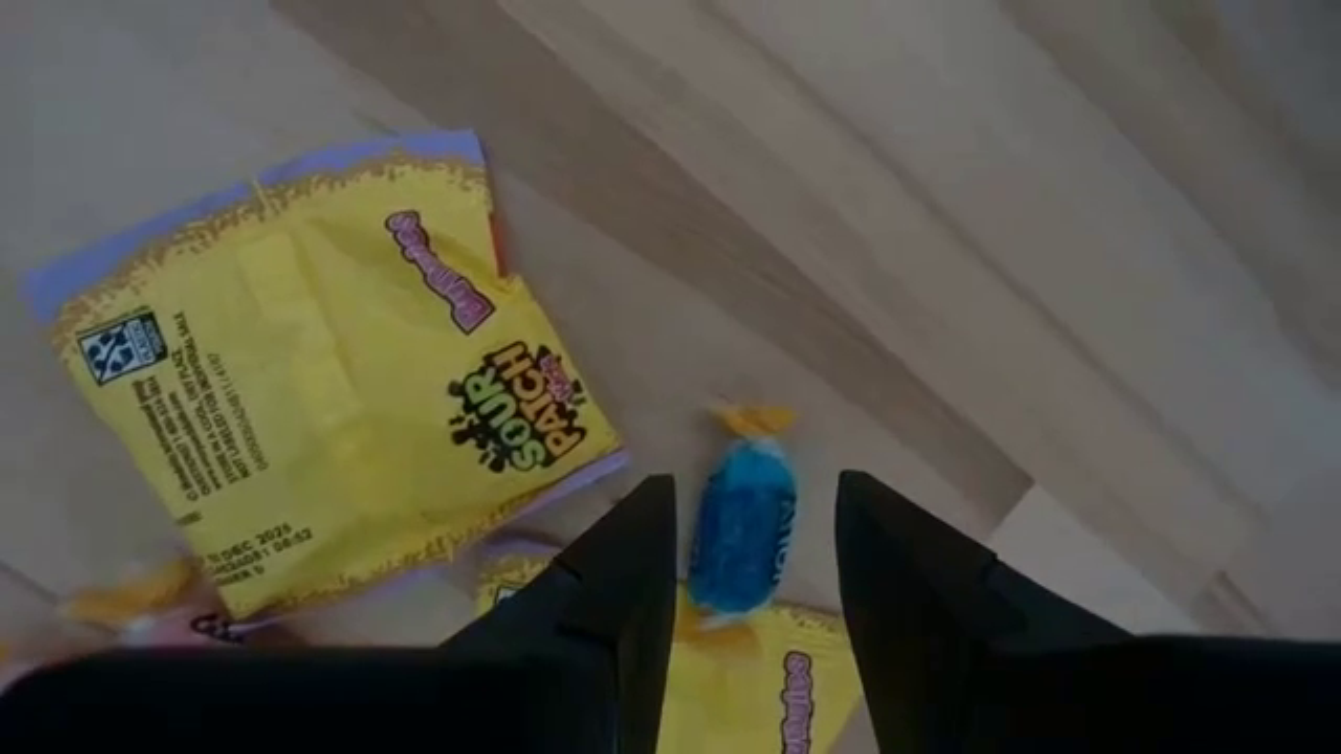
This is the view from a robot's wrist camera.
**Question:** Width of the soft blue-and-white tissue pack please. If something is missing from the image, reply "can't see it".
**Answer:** can't see it

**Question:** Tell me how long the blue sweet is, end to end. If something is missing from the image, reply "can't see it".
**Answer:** 4.2 cm

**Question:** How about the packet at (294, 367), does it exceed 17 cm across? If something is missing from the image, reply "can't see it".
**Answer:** no

